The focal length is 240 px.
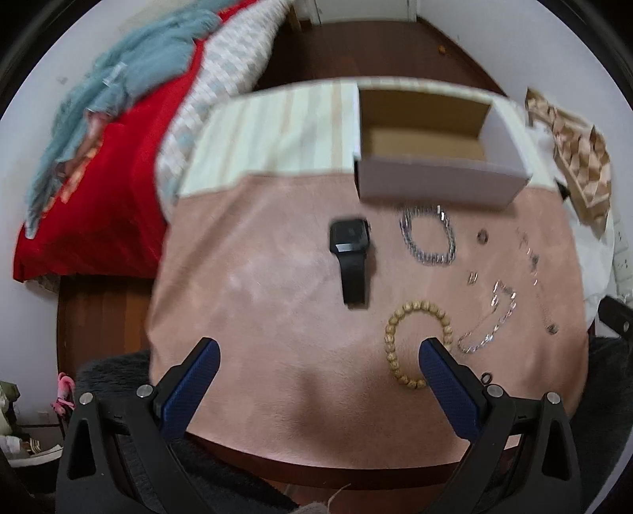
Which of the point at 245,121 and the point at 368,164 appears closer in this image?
the point at 368,164

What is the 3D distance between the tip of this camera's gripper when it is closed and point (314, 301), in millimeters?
102

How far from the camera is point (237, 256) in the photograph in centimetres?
25.9

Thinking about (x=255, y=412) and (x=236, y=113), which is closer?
(x=255, y=412)

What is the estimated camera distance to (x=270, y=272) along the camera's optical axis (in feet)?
0.812

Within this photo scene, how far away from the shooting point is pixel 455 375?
0.077m

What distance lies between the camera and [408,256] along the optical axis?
22.8 cm

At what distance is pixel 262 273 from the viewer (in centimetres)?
24.9

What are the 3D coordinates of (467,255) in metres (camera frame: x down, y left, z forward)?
(-0.014, -0.153, 0.217)

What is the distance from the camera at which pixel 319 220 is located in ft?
0.833

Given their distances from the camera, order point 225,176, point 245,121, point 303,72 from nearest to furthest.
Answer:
point 225,176, point 245,121, point 303,72

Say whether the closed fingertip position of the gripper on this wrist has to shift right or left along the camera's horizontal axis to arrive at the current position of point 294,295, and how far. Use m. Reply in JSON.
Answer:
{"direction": "left", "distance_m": 0.024}

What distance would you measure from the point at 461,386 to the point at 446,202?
8.55 inches

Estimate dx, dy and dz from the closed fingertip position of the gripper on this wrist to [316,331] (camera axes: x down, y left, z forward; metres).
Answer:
(0.024, 0.002, 0.094)

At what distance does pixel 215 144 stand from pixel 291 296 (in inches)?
10.75

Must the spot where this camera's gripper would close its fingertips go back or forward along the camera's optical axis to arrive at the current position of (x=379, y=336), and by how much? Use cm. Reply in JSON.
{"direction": "forward", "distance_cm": 8.3}

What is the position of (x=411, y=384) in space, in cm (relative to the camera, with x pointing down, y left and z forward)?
(10.7, -8.6, 19.4)

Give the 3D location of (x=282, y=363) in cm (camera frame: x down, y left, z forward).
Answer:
(9.2, 3.5, 22.1)

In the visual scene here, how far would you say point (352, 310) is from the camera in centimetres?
22.4

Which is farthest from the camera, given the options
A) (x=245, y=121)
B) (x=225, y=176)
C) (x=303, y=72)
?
(x=303, y=72)

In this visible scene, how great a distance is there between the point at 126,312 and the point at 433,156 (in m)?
1.153

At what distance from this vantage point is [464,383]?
0.071m

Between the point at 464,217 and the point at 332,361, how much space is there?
0.671 feet

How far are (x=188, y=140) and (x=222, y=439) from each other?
1.417 feet

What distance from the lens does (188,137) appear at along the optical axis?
32.1 cm

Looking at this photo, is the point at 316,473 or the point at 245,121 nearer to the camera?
the point at 316,473

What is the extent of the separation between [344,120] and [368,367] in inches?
11.96
